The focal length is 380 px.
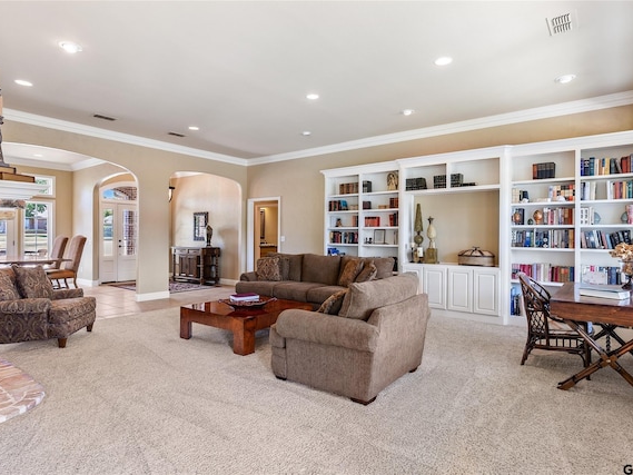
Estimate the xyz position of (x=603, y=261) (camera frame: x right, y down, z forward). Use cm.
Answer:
(368, 31, 479)

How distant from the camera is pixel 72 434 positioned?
7.76 ft

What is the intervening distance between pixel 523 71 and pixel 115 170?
8092mm

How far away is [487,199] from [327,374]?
4.05 m

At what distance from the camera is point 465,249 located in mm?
5888

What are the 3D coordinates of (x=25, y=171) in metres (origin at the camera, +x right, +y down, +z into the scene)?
(-6.76, -1.52, 8.91)

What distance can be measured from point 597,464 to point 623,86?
14.1 ft

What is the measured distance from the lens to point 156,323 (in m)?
5.29

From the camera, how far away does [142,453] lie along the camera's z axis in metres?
2.16

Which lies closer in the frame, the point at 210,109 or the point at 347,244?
the point at 210,109

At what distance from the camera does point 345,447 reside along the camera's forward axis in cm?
220

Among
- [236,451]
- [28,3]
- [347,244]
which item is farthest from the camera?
[347,244]

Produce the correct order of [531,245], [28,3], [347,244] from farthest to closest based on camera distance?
[347,244] → [531,245] → [28,3]

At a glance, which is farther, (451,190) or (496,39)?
(451,190)

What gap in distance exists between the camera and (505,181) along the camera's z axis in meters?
5.16

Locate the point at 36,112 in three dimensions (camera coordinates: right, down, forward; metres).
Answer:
(-4.02, -1.79, 5.51)

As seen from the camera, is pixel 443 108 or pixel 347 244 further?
pixel 347 244

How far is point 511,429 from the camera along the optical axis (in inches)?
94.2

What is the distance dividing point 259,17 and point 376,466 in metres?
3.22

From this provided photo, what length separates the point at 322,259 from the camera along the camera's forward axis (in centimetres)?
625

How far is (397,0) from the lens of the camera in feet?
9.08

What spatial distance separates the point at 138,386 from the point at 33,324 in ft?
6.14

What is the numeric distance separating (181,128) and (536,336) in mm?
5722
